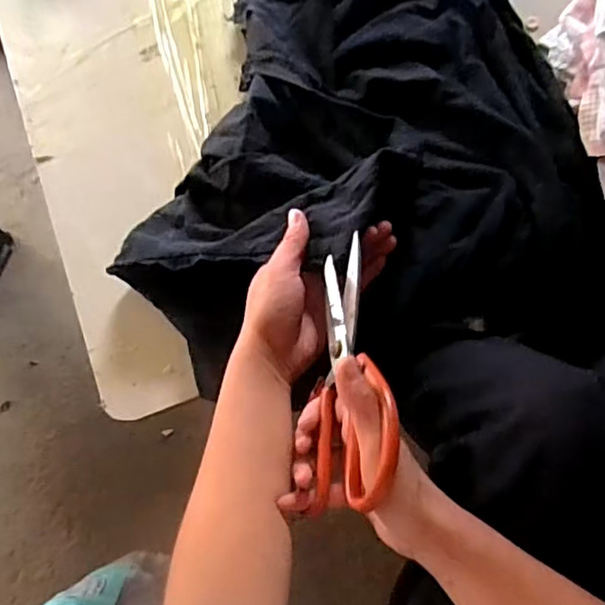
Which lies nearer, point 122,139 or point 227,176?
point 227,176

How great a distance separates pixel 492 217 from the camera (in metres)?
0.503

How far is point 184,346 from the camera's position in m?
0.529

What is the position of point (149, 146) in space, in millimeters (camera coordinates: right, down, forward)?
(-141, -138, 598)

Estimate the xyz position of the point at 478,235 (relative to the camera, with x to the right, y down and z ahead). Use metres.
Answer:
(0.144, -0.050, 0.500)

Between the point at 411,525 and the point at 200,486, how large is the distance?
0.493 feet

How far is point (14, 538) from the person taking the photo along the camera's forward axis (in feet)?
3.116

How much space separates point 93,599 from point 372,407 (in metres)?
0.635

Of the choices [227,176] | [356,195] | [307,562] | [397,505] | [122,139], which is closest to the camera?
[397,505]

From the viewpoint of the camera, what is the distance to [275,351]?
1.475 feet

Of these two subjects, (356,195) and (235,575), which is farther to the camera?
(356,195)

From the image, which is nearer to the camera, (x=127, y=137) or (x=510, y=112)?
(x=510, y=112)

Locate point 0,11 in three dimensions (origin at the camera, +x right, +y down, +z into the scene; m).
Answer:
(-0.303, -0.284, 0.677)

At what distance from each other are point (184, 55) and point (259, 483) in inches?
16.66

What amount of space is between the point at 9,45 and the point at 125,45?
122 millimetres

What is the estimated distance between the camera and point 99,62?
643 millimetres

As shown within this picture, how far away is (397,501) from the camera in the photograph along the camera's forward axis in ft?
1.092

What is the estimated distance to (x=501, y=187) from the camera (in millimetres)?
511

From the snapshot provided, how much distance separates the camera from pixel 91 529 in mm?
946

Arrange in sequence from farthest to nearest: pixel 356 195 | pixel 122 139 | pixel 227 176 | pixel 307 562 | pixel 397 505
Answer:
1. pixel 307 562
2. pixel 122 139
3. pixel 227 176
4. pixel 356 195
5. pixel 397 505

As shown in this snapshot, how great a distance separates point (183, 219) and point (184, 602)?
319mm

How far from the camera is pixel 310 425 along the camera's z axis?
1.362 feet

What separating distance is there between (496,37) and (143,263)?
1.173 feet
